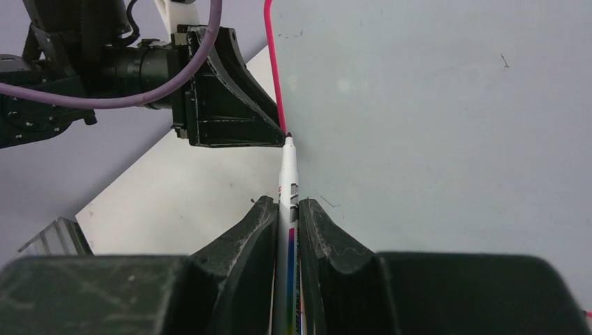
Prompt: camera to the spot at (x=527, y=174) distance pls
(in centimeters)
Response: Around 24.1 centimeters.

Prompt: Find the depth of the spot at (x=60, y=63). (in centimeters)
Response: About 23.7 centimeters.

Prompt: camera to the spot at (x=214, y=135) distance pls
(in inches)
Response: 11.0 inches or so.

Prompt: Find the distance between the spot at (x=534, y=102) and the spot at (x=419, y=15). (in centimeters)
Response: I get 10.4 centimeters.

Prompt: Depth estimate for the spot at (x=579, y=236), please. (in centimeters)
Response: Roughly 24.2 centimeters from the viewpoint.

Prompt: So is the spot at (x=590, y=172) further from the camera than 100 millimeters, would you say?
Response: yes

